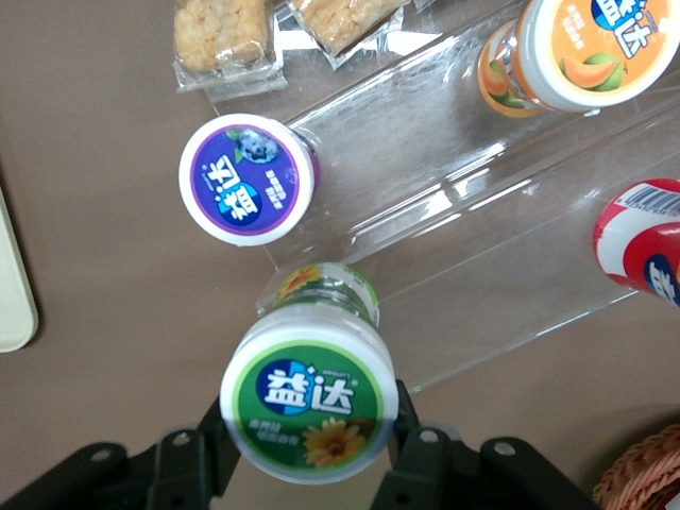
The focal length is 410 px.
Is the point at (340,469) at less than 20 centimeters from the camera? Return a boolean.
True
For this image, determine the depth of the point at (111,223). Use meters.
0.351 meters.
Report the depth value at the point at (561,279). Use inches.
7.9 inches.
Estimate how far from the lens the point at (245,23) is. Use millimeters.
259 millimeters.
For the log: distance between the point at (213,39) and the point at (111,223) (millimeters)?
184 millimeters.
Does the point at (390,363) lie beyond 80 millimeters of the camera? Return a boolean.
True
